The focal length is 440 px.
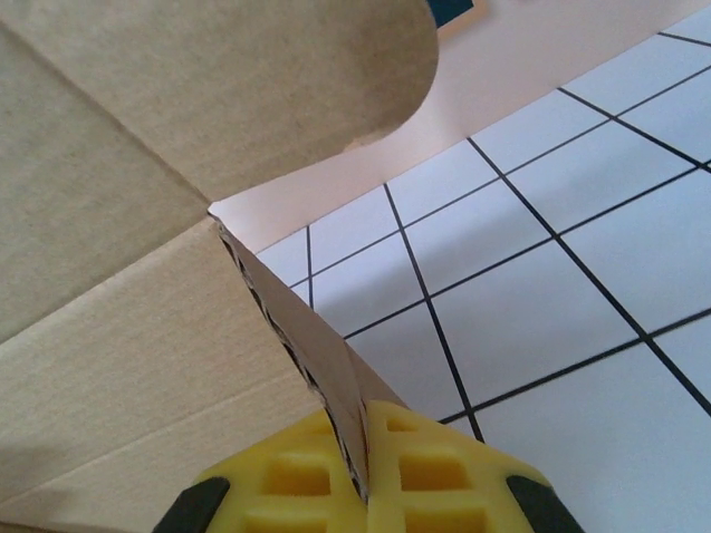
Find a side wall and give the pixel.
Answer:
[322,356]

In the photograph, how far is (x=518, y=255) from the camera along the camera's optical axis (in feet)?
1.02

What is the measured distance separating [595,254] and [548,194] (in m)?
0.08

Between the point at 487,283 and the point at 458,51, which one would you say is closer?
the point at 487,283

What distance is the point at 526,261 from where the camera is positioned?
305mm

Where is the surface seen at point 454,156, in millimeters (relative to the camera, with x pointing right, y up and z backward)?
(102, 113, -453)

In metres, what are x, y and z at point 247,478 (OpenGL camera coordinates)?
(-0.016, -0.031, -0.064)

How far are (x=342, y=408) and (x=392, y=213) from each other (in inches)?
14.64

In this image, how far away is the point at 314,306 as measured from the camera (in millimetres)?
393

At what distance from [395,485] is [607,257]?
0.26 m

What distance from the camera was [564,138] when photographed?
38.1 centimetres

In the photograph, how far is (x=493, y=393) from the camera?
0.816 feet

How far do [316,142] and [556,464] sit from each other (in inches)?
8.20

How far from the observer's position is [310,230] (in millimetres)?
495

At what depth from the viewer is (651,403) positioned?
205 millimetres

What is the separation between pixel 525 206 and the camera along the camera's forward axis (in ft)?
1.13

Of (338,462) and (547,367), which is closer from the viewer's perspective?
(338,462)

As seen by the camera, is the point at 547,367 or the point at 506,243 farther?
the point at 506,243
